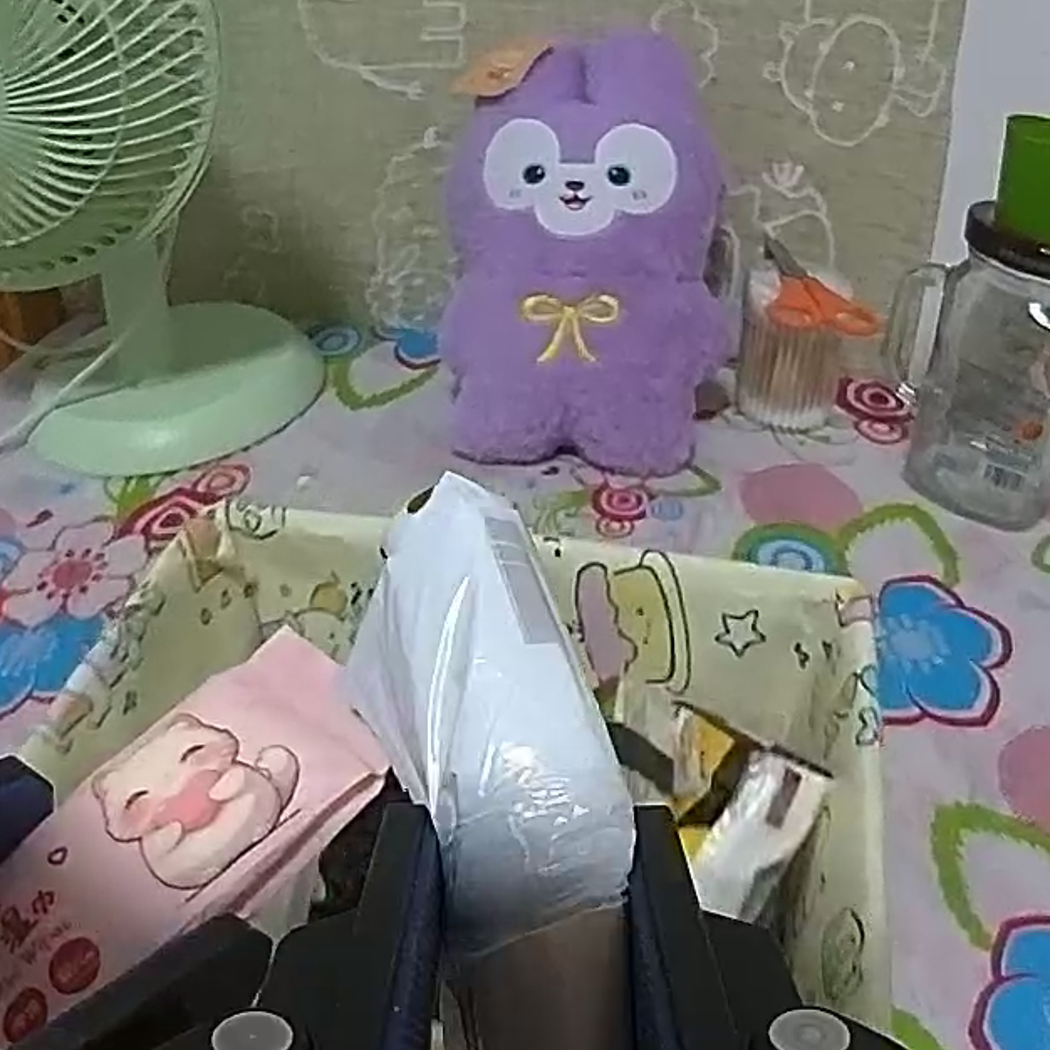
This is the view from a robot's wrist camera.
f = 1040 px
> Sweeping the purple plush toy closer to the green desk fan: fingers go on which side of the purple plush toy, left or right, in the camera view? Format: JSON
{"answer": "right"}
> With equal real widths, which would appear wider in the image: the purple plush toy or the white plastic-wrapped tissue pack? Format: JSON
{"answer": "the white plastic-wrapped tissue pack"}
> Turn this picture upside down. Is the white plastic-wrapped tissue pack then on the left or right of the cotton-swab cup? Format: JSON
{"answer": "right"}
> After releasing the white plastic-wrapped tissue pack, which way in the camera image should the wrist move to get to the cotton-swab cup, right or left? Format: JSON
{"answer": "right"}
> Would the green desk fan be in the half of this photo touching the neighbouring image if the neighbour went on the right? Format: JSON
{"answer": "no"}
